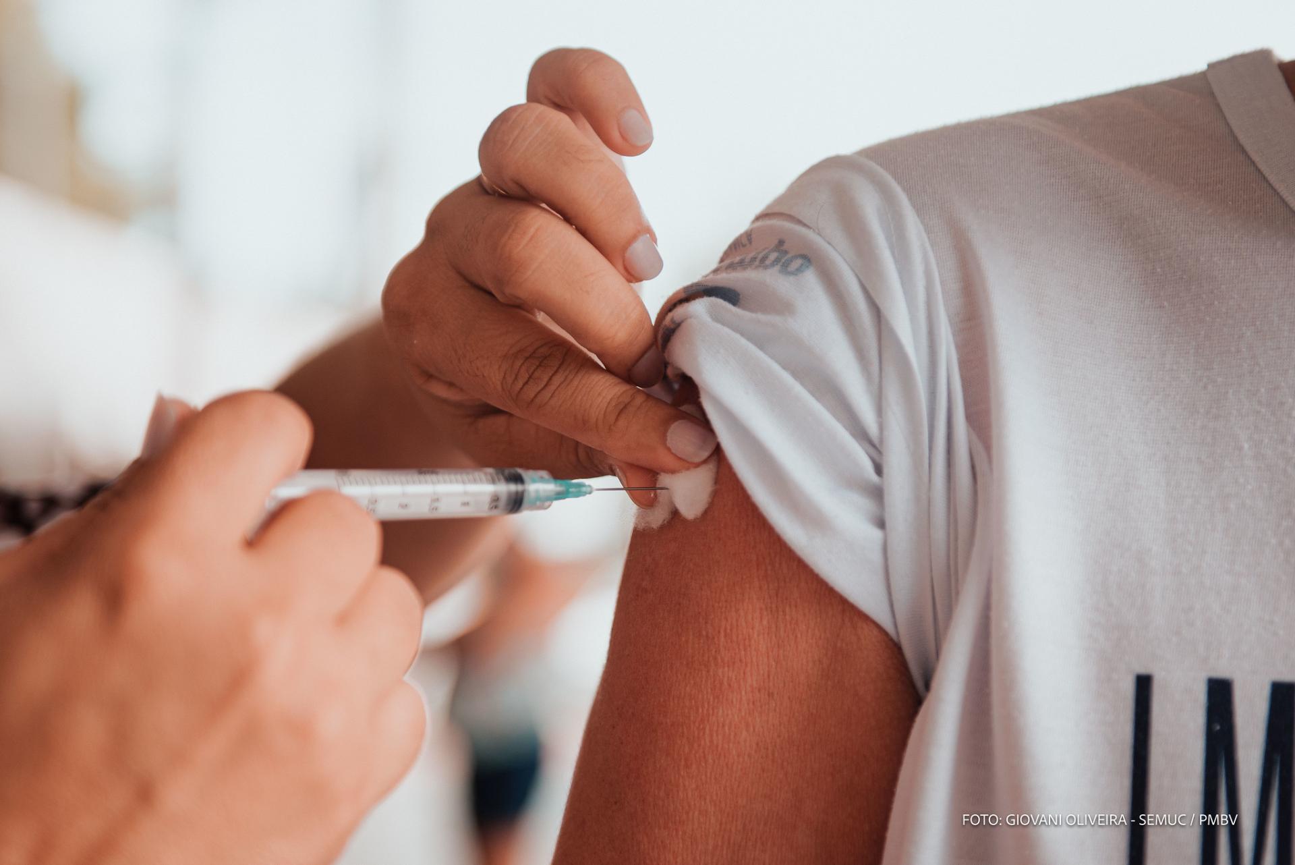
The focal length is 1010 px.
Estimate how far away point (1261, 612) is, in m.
0.214
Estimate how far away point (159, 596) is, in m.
0.167
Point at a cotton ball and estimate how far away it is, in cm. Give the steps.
Pixel: (681, 495)
Opposite edges: (635, 527), (719, 466)
Span in the image = sqrt((719 - 635)**2 + (527 - 466)**2) = 104 px
Real span ~ 2.6 cm
Distance = focal length * real span / span in the image = 1010 * 2.6 / 104 = 25.2 cm
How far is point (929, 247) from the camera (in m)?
0.245
